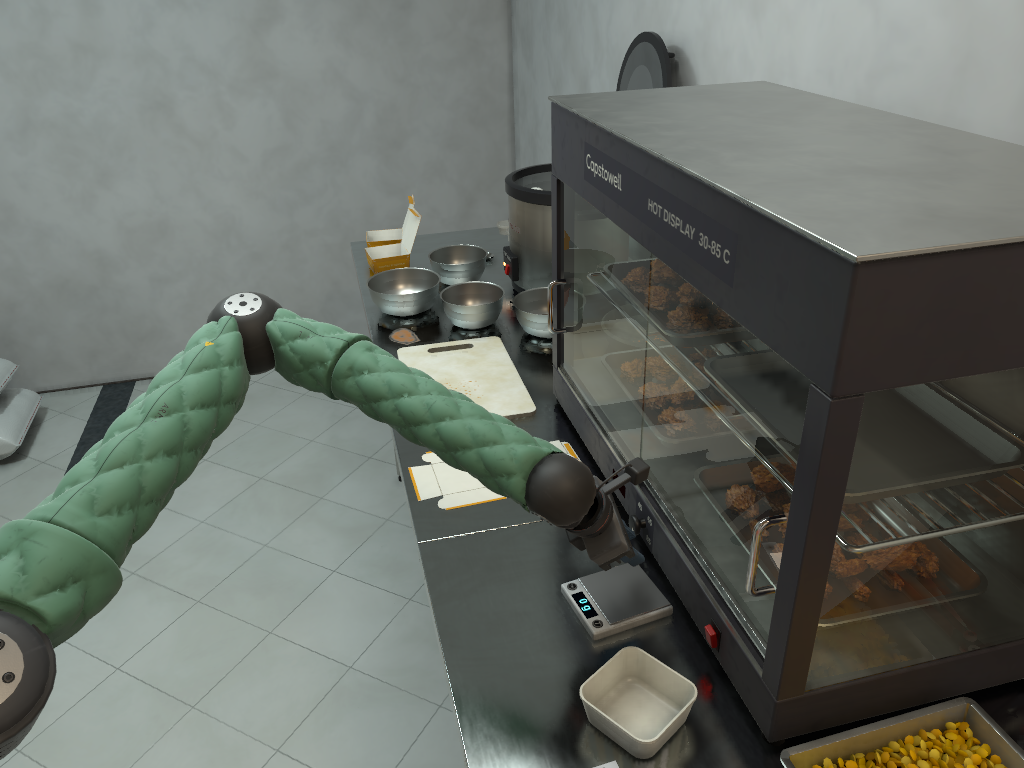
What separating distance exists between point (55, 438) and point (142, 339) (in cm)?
61.3

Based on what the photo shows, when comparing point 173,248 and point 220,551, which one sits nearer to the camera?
point 220,551

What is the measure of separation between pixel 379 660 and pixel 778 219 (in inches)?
75.36

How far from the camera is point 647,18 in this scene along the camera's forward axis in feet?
7.140

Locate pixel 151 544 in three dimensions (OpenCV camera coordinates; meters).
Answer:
(-1.251, 0.557, 2.777)

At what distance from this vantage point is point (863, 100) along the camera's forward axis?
1378 mm

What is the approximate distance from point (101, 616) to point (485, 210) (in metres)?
2.414

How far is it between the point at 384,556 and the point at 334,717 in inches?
25.30

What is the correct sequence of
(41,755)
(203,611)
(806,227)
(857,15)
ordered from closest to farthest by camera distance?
(806,227) < (857,15) < (41,755) < (203,611)

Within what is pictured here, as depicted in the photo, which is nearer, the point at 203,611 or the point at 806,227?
the point at 806,227

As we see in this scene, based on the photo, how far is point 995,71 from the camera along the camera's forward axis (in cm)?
110.7

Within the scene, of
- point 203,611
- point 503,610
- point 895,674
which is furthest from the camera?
point 203,611

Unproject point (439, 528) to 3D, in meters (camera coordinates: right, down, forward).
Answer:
(-0.119, 0.237, 1.315)

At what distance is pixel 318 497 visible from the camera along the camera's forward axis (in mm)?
2990

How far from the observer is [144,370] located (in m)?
3.866

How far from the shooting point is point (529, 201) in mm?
2031

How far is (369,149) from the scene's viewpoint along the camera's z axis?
11.978 ft

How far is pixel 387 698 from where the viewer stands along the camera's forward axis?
217.0 cm

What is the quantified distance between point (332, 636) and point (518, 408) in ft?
3.797

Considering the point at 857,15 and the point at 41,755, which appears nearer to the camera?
the point at 857,15

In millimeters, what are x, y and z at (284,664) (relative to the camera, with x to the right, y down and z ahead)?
(-650, 801, 2286)

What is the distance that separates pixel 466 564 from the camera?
1235mm

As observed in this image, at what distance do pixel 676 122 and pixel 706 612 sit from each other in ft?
2.250
